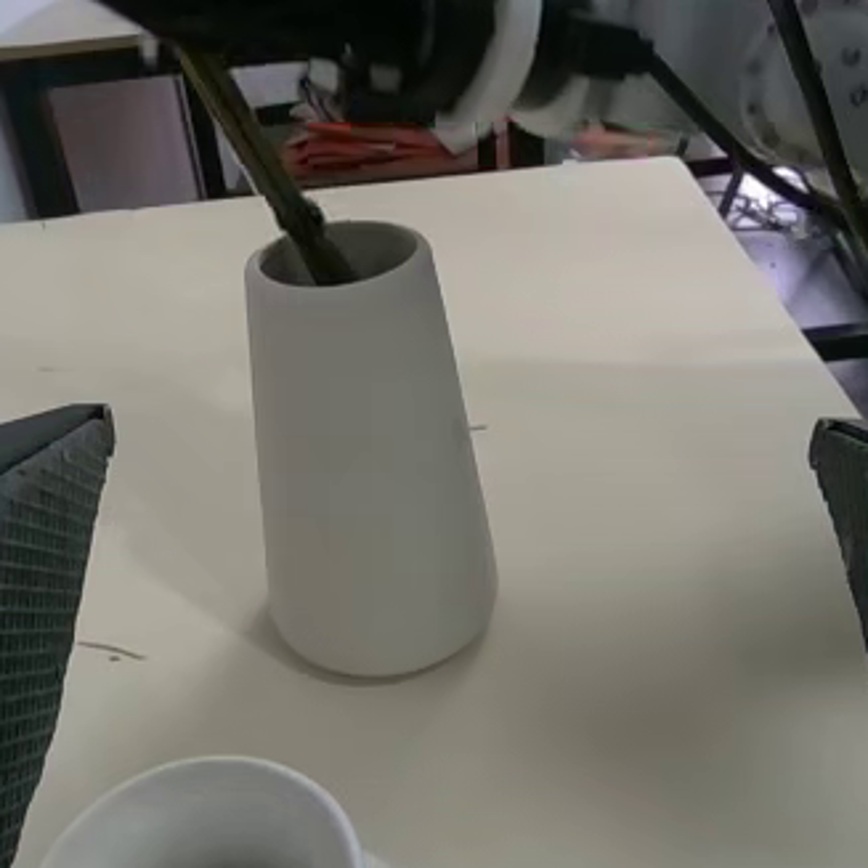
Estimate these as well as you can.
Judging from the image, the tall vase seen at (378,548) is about 6.0 in long.
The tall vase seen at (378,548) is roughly 2.7 in across.
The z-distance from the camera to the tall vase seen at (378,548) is 13.3 in.
